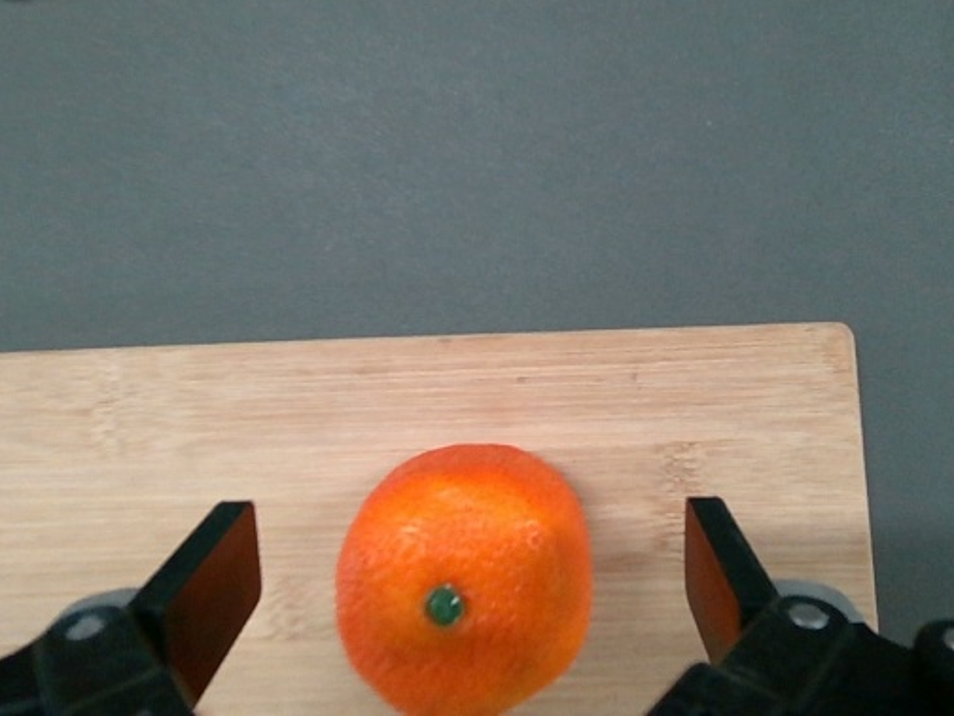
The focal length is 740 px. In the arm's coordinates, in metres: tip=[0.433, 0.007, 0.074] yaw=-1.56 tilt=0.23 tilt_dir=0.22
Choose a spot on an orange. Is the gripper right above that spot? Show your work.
Orange: pixel (466, 576)
Where the gripper would land: (479, 536)
Offset right in the image ~ -0.003 m
Offset up in the image ~ -0.009 m
Image right, in the arm's axes = (cos(yaw), sin(yaw)) = (cos(-1.56), sin(-1.56)) = (0.011, -1.000)
Image up, in the arm's axes = (-sin(yaw), cos(yaw)) = (1.000, 0.011)
Move = offset right * image right + offset up * image up = -0.003 * (0.011, -1.000) + (-0.009) * (1.000, 0.011) = (-0.009, 0.003) m
Target = tip + move = (0.433, 0.007) + (-0.009, 0.003) = (0.424, 0.010) m
Distance to move = sqrt((-0.009)**2 + 0.003**2) = 0.009 m
Lined up (within 0.02 m)? 0.009 < 0.02, so yes
